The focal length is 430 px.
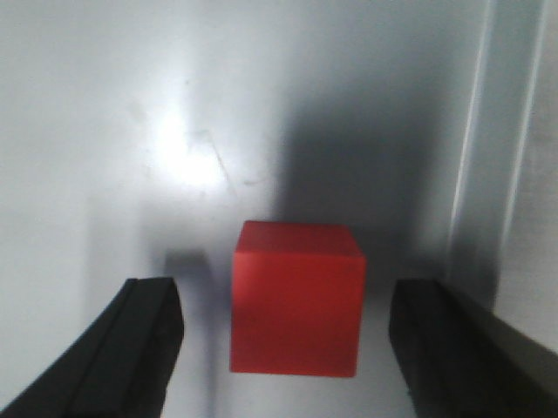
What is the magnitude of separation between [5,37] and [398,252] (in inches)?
6.08

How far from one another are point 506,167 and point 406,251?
4.3 cm

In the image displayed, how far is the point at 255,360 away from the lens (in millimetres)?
124

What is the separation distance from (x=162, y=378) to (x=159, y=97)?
9.0 cm

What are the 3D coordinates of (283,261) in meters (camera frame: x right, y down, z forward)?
(0.001, 0.019, 0.121)

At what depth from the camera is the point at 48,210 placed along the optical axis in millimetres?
157

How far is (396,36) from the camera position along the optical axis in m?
0.144

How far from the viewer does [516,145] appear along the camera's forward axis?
0.448 feet

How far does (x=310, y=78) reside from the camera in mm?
147

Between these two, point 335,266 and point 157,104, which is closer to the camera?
point 335,266

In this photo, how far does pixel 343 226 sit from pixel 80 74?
0.104 m

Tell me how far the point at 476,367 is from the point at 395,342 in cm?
4.3

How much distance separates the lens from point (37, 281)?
0.163m

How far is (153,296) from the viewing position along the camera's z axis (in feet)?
0.367

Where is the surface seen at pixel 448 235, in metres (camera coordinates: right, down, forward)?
(0.061, 0.015, 0.156)

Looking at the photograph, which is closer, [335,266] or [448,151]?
[335,266]

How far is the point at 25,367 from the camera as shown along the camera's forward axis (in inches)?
6.68

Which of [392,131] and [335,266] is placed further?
[392,131]

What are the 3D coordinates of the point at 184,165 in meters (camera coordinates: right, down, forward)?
(-0.034, -0.010, 0.153)

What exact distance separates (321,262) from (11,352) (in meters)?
0.132

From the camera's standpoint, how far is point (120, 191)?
15.5cm
